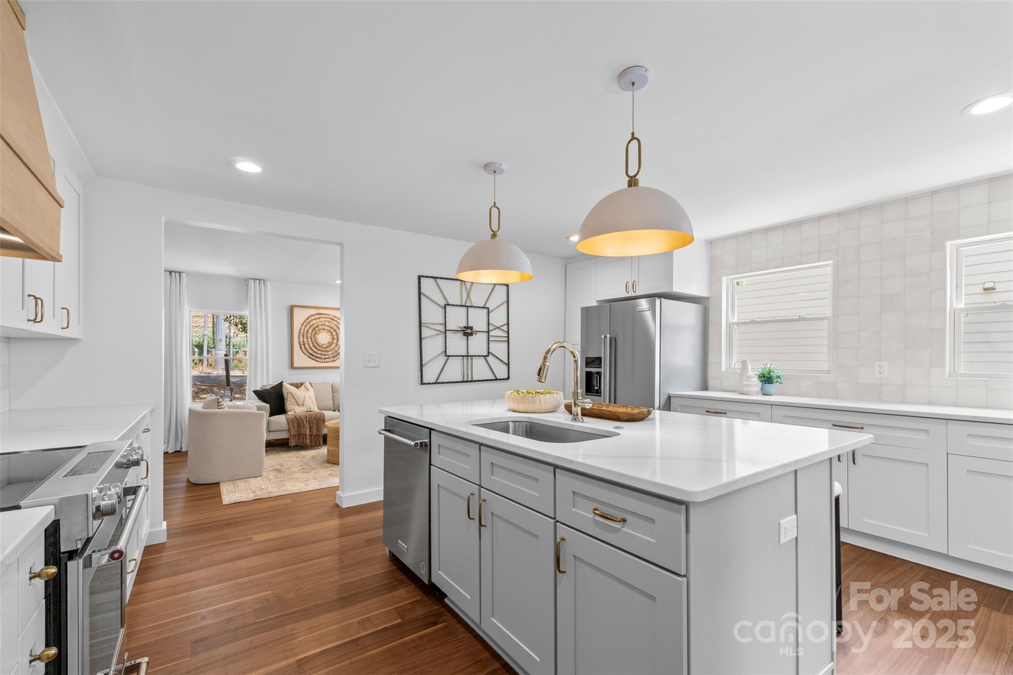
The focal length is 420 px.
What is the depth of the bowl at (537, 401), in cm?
259.1
